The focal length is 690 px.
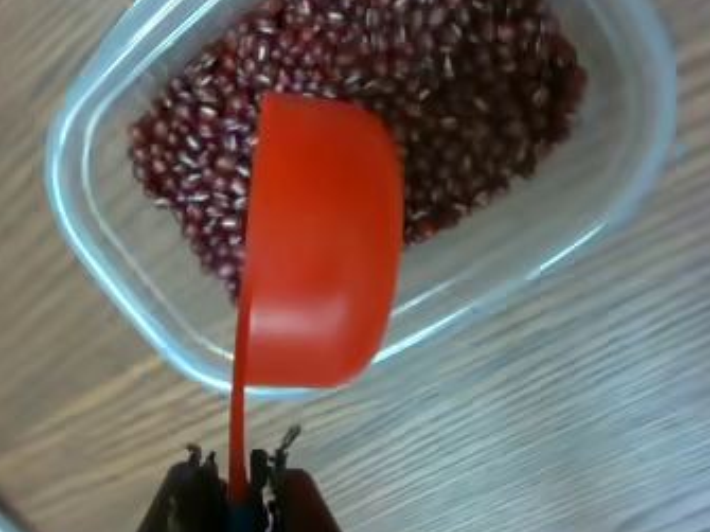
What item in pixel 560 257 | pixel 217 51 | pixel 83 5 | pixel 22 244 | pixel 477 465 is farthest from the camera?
pixel 477 465

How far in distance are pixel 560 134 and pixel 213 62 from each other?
0.351 ft

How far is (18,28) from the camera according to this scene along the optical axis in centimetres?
24.3

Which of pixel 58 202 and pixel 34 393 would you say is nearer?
pixel 58 202

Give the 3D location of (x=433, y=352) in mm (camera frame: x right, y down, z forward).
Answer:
(30, 35, 282)

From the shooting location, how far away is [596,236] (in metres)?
0.183

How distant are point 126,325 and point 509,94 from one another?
0.594 feet

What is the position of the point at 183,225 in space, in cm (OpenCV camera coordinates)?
(-5.9, -1.4, 22.9)

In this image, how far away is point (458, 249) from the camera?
226mm

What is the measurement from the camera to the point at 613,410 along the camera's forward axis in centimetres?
28.6

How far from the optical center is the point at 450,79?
8.27 inches

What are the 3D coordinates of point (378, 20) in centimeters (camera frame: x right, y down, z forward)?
(0.6, -7.3, 20.5)

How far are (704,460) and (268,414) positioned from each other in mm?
176

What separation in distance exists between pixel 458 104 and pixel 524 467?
163 millimetres

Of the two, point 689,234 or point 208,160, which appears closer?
point 208,160

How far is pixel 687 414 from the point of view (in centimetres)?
28.5

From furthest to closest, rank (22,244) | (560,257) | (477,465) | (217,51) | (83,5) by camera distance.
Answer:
(477,465) > (22,244) > (83,5) > (217,51) > (560,257)

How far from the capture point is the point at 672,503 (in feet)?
0.986

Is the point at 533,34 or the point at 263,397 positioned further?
the point at 263,397

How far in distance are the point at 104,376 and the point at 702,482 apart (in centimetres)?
25.2

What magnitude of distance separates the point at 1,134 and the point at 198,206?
0.100 meters

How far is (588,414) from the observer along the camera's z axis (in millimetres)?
288

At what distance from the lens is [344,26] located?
0.206m
